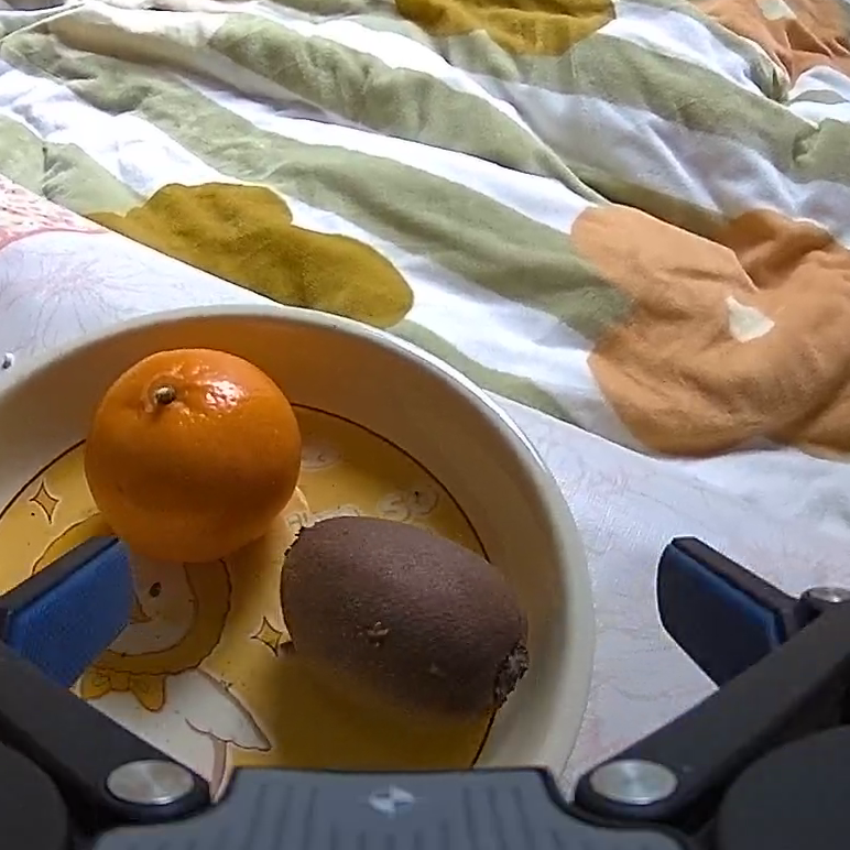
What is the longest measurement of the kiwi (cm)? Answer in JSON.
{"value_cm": 6.6}

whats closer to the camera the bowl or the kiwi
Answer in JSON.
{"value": "kiwi"}

